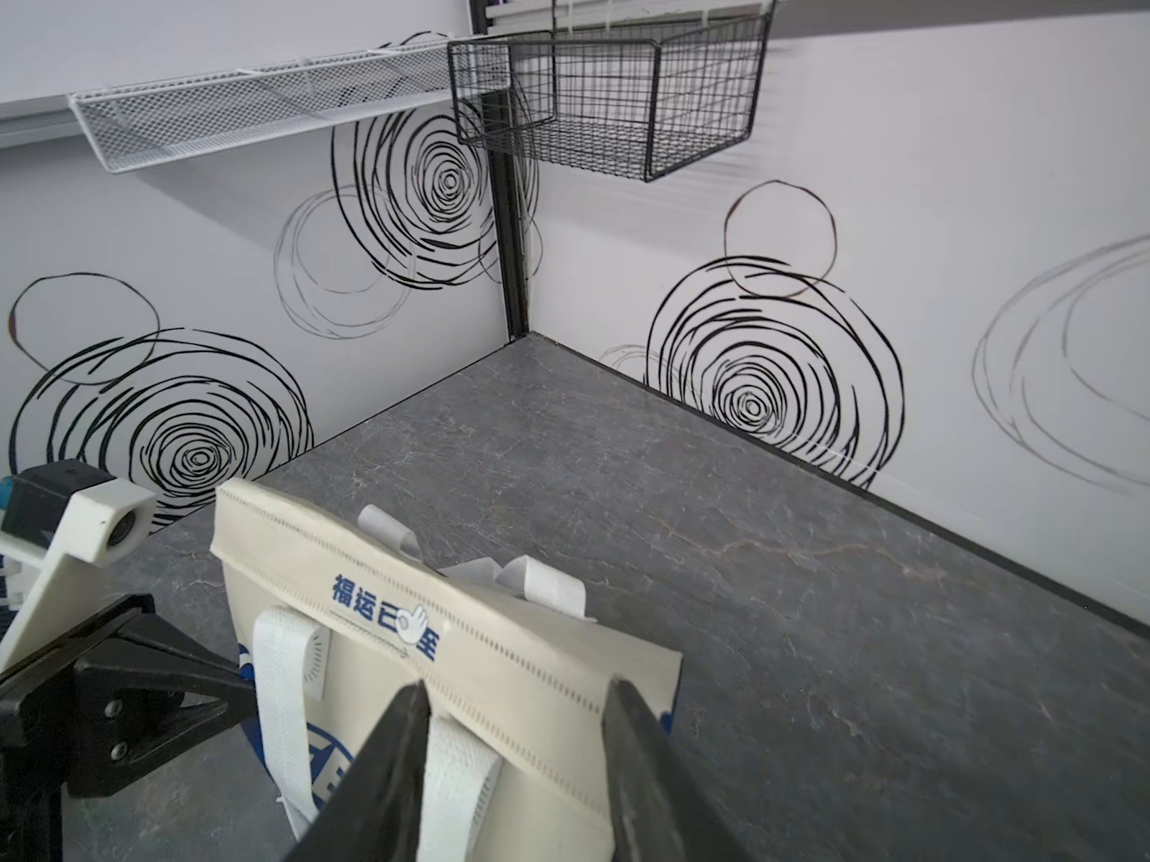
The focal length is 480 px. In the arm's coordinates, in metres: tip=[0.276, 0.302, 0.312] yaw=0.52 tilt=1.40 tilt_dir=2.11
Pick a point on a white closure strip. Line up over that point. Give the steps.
White closure strip: at (460, 758)
Going straight down, the gripper lands at: (552, 846)
Error right in the image ~ -0.027 m
Error up in the image ~ 0.018 m
Image right, in the arm's axes = (cos(yaw), sin(yaw)) = (cos(0.52), sin(0.52)) = (0.868, 0.497)
Image up, in the arm's axes = (-sin(yaw), cos(yaw)) = (-0.497, 0.868)
Move = error right * image right + error up * image up = -0.027 * (0.868, 0.497) + 0.018 * (-0.497, 0.868) = (-0.032, 0.002) m
New position = tip + move = (0.276, 0.302) + (-0.032, 0.002) = (0.244, 0.304) m
Length of the move = sqrt((-0.032)**2 + 0.002**2) = 0.032 m
Lined up before the move (within 0.02 m)? 0.032 >= 0.02, so no
